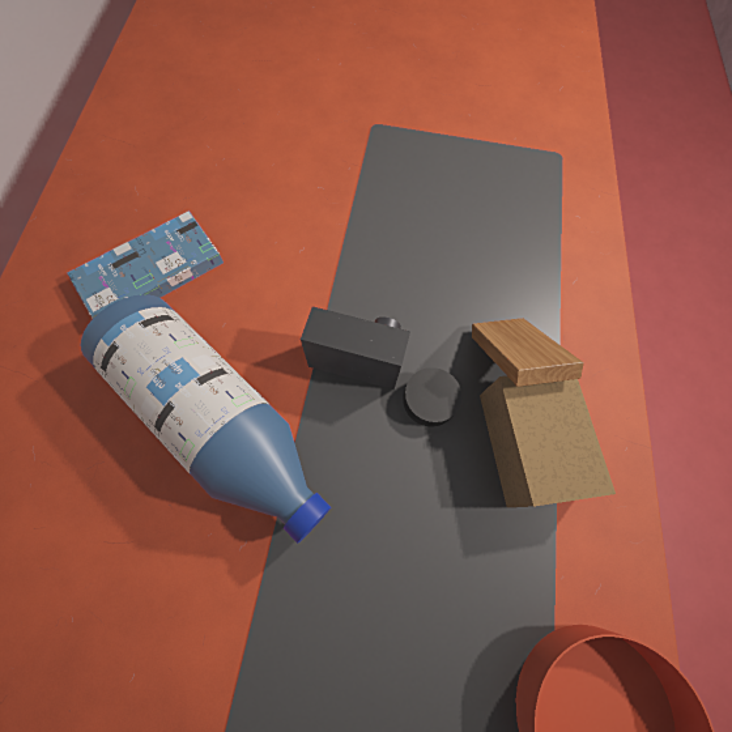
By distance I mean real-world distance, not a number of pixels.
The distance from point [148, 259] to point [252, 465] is 21.6 centimeters.
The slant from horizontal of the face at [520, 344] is 43 deg.
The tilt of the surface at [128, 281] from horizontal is 0 deg.
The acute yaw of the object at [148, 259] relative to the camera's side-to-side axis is 36 deg.
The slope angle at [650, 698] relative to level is 0 deg.
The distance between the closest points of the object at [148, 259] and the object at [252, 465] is 3.3 centimeters.
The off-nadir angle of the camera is 20 deg.
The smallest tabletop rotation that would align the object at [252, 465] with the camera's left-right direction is 43 deg.
